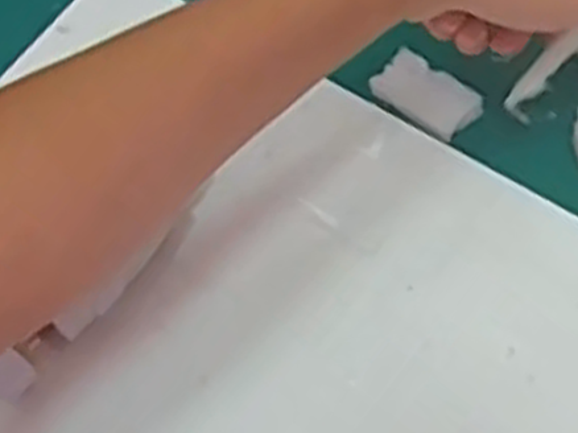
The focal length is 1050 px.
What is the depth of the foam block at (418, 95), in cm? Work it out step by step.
Edges: (384, 66), (472, 122)
True size ≈ 5.3 cm
Size in the image = √((472 - 384)² + (122 - 66)²) = 104 px
Depth = focal length · true size / size in the image = 1050 · 5.3 / 104 = 53.5 cm
